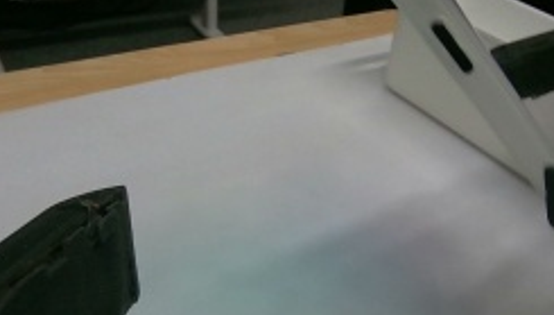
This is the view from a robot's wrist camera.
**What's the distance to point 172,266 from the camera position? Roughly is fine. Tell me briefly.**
Roughly 28 cm.

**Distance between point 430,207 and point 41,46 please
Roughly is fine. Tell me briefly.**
They're about 177 cm apart.

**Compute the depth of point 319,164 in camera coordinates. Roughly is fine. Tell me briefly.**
It's 37 cm away.

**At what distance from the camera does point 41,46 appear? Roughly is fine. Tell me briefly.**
Around 180 cm.

